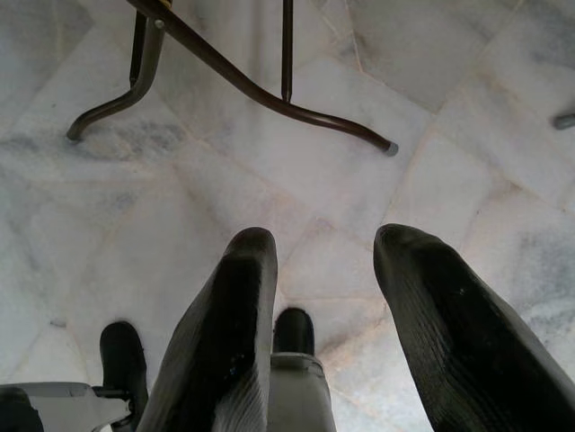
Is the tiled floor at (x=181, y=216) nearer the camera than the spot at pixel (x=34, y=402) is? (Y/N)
N.
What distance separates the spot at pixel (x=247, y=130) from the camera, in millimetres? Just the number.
730
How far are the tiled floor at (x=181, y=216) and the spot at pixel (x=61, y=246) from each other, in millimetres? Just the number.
241
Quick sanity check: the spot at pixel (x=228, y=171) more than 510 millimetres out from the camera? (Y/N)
Y.
